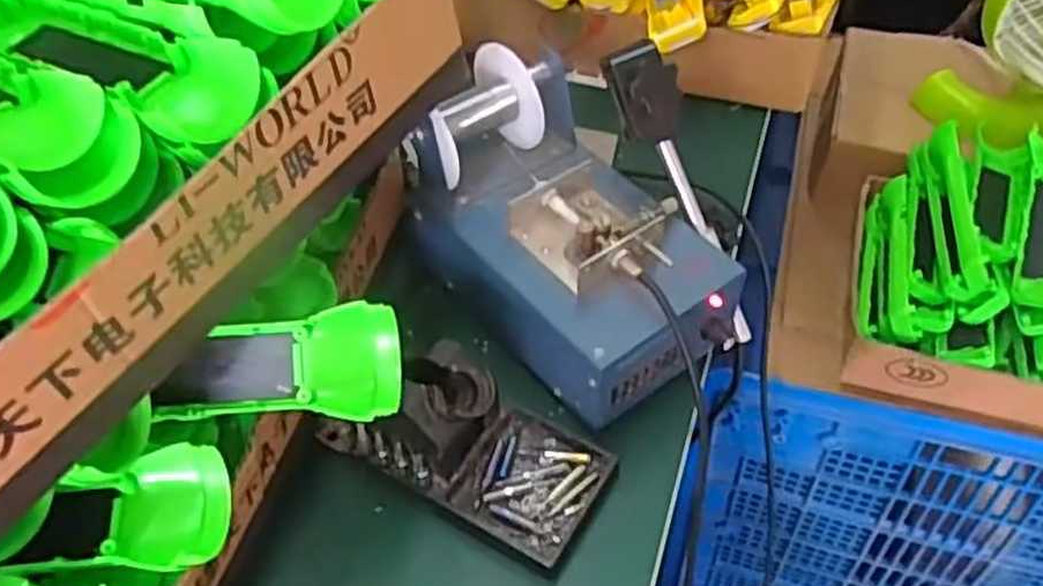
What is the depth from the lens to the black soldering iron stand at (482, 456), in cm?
45.6
